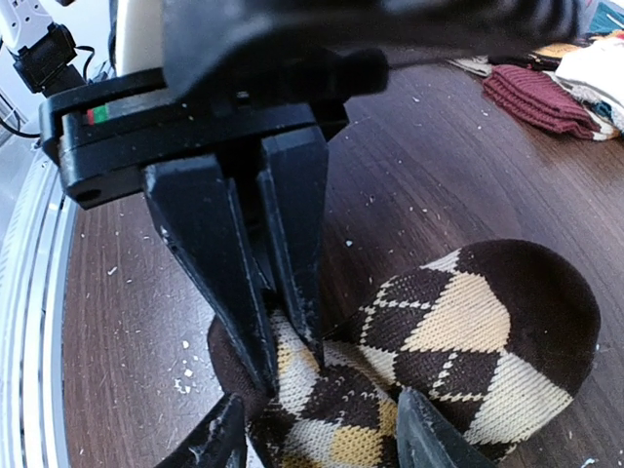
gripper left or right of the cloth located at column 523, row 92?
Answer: left
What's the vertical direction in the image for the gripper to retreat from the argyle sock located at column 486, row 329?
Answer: down
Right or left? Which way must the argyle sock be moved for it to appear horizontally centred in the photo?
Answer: left
